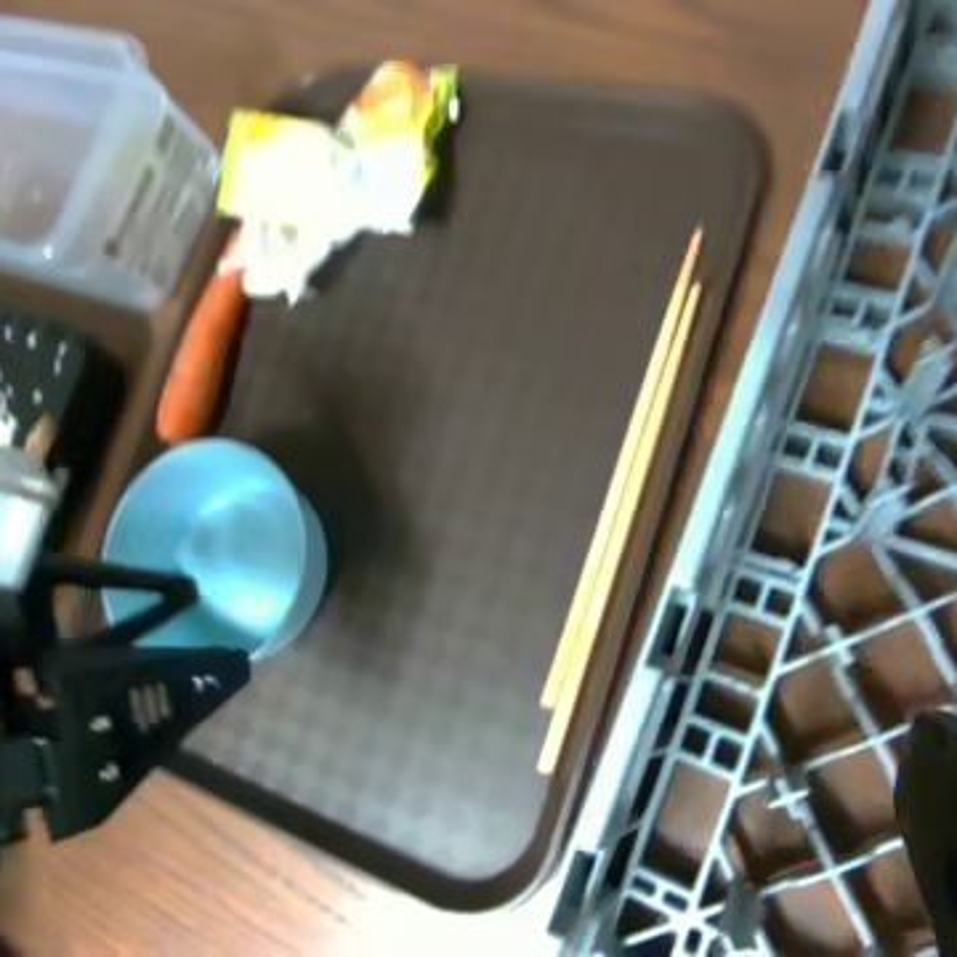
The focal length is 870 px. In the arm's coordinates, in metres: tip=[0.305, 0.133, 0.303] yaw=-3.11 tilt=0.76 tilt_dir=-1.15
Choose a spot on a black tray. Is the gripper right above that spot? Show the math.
Black tray: at (434, 389)
Going straight down, the gripper lands at: (701, 728)
Gap right in the picture ≈ -0.126 m
Gap up in the picture ≈ 0.171 m
Picture right, in the arm's axes = (cos(yaw), sin(yaw)) = (cos(-3.11), sin(-3.11)) = (-1.000, -0.032)
Picture up, in the arm's axes = (-sin(yaw), cos(yaw)) = (0.032, -1.000)
Move = gap right · picture right + gap up · picture up = -0.126 · (-1.000, -0.032) + 0.171 · (0.032, -1.000) = (0.131, -0.167) m
Goal = tip + move = (0.305, 0.133) + (0.131, -0.167) = (0.436, -0.034) m
Length of the move = √(0.131² + (-0.167)²) = 0.212 m
Lined up (within 0.02 m)? 0.212 ≥ 0.02, so no
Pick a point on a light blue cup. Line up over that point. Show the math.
Light blue cup: at (216, 519)
Going straight down, the gripper lands at: (701, 728)
Gap right in the picture ≈ -0.240 m
Gap up in the picture ≈ 0.104 m
Picture right, in the arm's axes = (cos(yaw), sin(yaw)) = (cos(-3.11), sin(-3.11)) = (-1.000, -0.032)
Picture up, in the arm's axes = (-sin(yaw), cos(yaw)) = (0.032, -1.000)
Move = gap right · picture right + gap up · picture up = -0.240 · (-1.000, -0.032) + 0.104 · (0.032, -1.000) = (0.243, -0.096) m
Goal = tip + move = (0.305, 0.133) + (0.243, -0.096) = (0.548, 0.037) m
Length of the move = √(0.243² + (-0.096)²) = 0.261 m
Lined up already (within 0.02 m)? 0.261 ≥ 0.02, so no
